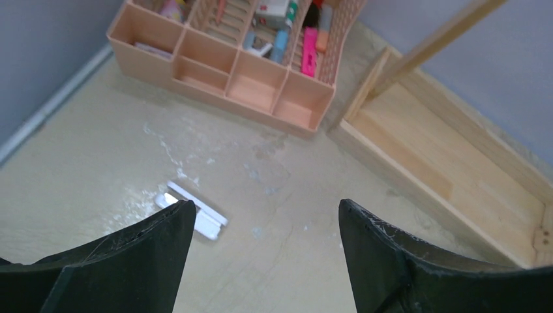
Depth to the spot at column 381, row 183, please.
Looks like 0.540 m.

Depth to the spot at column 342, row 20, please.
Looks like 0.514 m.

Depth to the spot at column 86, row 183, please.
Looks like 0.386 m.

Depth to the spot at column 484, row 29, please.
Looks like 0.536 m.

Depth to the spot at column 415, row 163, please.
Looks like 0.575 m.

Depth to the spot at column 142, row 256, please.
Looks like 0.091 m.

